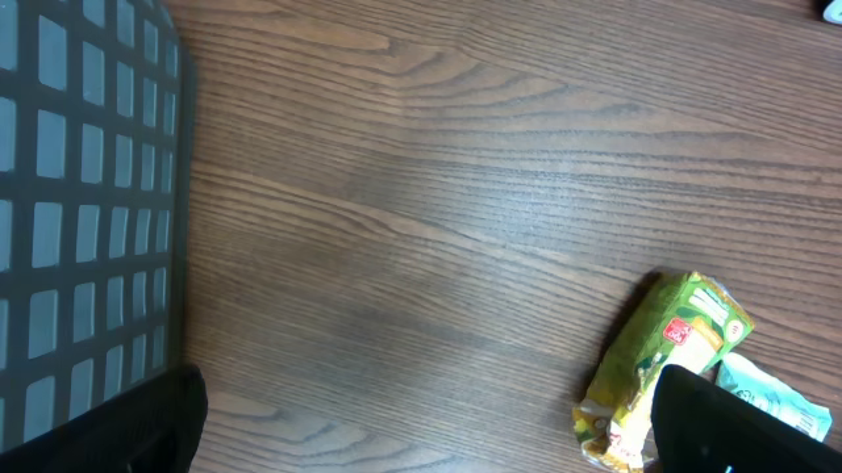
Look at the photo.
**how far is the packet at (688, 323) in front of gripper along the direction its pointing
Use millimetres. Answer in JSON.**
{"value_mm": 144}

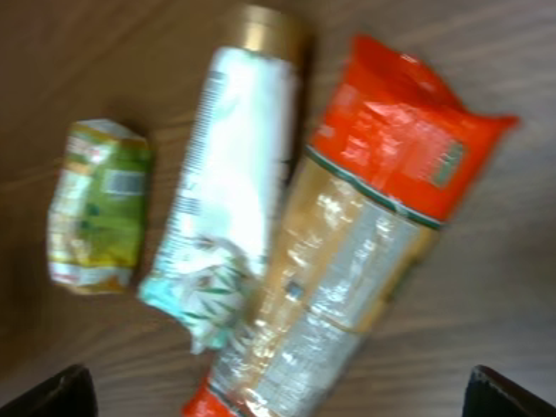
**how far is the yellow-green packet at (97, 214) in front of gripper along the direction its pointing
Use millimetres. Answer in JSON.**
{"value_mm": 255}

